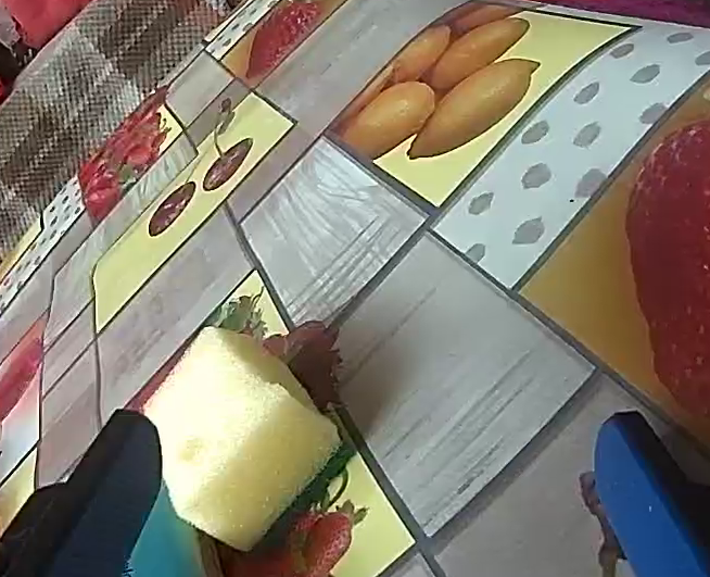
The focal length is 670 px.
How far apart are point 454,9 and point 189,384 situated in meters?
0.220

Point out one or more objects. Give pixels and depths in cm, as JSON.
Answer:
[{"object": "sponge", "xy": [243, 439], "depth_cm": 16.1}]

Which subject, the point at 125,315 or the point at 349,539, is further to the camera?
the point at 125,315

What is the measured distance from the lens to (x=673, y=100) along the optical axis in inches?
6.46

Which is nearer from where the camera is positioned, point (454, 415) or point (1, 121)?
point (454, 415)

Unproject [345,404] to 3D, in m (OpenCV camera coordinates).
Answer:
(-0.003, 0.033, 0.187)

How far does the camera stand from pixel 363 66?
328mm

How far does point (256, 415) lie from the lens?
161 millimetres

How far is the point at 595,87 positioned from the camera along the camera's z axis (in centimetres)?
19.0

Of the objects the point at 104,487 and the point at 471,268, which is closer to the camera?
the point at 104,487

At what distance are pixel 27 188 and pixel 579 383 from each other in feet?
2.409

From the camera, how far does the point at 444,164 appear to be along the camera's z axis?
0.727 feet

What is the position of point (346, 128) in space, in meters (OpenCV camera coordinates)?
(-0.004, -0.071, 0.295)

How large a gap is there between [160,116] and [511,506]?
467 mm

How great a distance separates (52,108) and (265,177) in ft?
1.605

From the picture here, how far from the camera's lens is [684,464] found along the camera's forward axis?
0.113 metres

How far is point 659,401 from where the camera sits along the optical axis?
0.407 ft

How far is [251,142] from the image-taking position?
0.374 metres
